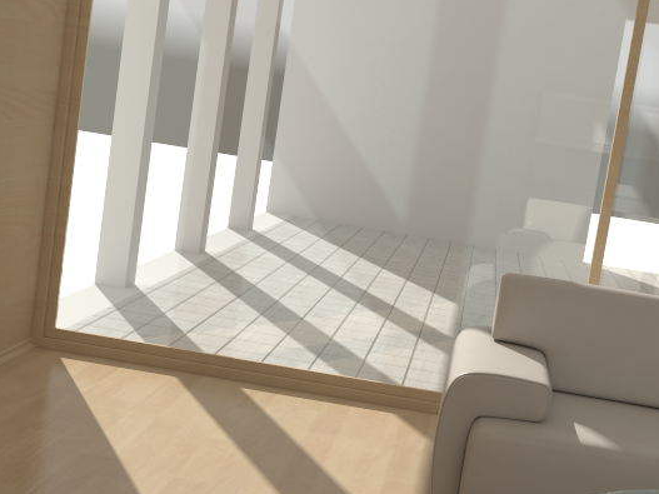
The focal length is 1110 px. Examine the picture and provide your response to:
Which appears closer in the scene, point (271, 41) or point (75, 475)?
point (75, 475)

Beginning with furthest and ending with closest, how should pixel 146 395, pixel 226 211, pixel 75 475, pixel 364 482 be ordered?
pixel 226 211 → pixel 146 395 → pixel 364 482 → pixel 75 475

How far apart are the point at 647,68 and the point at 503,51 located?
2.19 ft

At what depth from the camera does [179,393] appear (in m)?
5.12

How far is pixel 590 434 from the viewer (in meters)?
3.78

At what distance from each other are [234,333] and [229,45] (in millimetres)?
1377

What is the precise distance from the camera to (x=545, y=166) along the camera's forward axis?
16.9 feet

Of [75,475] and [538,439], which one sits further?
[75,475]

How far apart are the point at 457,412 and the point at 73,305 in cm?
242

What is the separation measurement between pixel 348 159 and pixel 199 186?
730 mm

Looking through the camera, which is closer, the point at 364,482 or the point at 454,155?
the point at 364,482

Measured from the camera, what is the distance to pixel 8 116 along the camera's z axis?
4.92 meters

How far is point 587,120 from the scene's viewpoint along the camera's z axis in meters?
5.09

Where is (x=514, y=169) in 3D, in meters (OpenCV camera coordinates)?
(0.87, -0.37, 5.17)

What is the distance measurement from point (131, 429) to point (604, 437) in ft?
6.22

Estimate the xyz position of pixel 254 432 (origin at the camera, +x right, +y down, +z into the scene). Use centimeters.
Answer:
(-31, 78, 470)

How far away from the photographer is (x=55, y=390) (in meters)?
4.91

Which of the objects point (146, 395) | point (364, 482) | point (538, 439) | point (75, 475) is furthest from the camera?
point (146, 395)

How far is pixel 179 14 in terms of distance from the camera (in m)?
5.32

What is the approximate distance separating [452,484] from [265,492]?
0.67 metres

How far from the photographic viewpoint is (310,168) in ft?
17.4

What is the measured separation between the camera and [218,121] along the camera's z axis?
17.5 feet

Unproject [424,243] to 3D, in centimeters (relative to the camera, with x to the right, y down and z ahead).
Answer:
(45, -2, 527)
